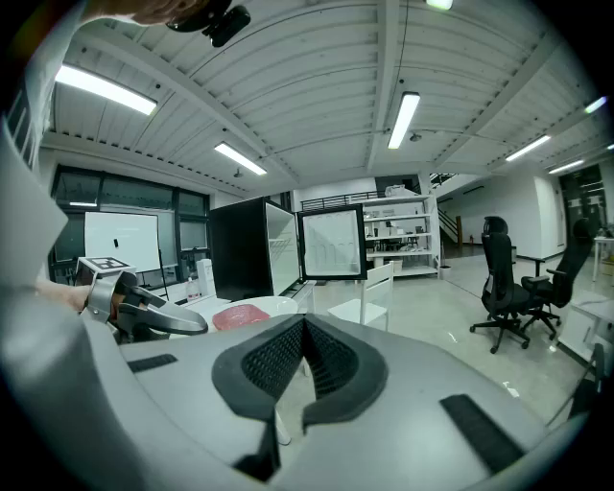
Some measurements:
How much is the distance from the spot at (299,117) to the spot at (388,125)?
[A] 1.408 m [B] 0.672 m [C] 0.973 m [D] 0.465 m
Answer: [A]
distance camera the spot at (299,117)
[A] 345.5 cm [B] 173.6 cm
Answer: [B]
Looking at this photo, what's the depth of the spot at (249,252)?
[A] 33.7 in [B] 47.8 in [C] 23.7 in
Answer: [C]
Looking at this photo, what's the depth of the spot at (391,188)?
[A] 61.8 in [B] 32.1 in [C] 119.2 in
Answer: [C]
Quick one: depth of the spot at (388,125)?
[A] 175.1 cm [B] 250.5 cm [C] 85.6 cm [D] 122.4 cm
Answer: [A]
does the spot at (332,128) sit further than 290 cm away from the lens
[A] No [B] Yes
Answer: [A]
